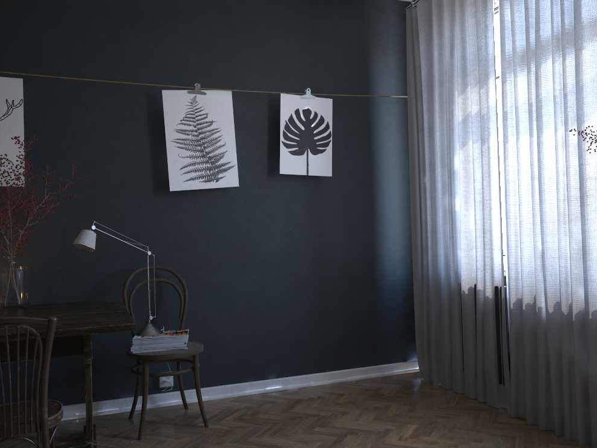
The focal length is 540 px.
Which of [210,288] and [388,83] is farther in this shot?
[388,83]

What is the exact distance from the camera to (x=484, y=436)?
9.22 ft

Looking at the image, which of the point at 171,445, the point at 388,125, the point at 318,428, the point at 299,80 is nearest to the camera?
the point at 171,445

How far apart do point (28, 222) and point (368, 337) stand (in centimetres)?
248

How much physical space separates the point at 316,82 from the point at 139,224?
1652mm

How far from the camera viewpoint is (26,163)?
299 centimetres

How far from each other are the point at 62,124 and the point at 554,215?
2.93 metres

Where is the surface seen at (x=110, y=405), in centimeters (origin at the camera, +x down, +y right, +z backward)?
(114, -119, -337)

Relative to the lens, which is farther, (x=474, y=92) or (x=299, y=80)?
(x=299, y=80)

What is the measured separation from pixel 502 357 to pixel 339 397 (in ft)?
3.53

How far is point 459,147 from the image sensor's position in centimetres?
352

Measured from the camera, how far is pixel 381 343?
414 centimetres

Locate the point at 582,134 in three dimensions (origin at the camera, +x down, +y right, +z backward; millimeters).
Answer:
(-411, 1299, -2465)

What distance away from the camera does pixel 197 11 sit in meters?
3.70

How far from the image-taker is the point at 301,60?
13.0ft

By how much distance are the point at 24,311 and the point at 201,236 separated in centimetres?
121

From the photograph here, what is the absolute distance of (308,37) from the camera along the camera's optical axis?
4.00 metres

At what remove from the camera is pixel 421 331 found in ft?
13.0

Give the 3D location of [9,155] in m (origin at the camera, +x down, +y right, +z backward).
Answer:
(-0.40, -1.70, -3.16)

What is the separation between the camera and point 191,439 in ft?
9.44

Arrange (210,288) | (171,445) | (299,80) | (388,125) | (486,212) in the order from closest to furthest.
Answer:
(171,445)
(486,212)
(210,288)
(299,80)
(388,125)

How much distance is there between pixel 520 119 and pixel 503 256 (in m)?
1.07

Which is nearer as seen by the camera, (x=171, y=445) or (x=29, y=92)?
(x=171, y=445)
